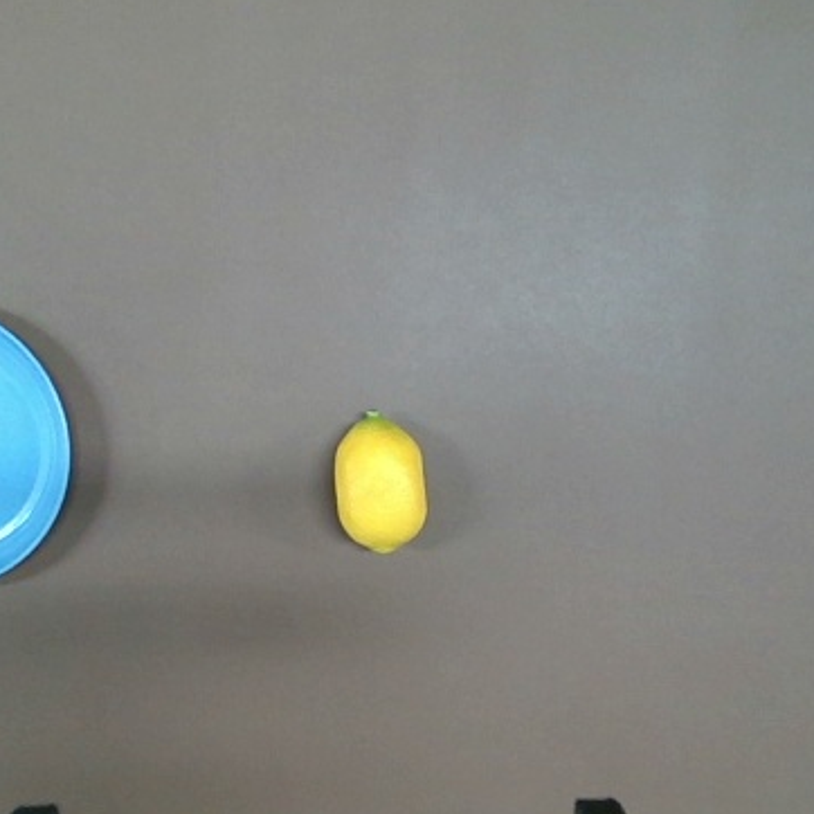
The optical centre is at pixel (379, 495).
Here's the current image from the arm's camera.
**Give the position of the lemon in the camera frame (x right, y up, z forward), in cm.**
0.1, 0.3, 54.1

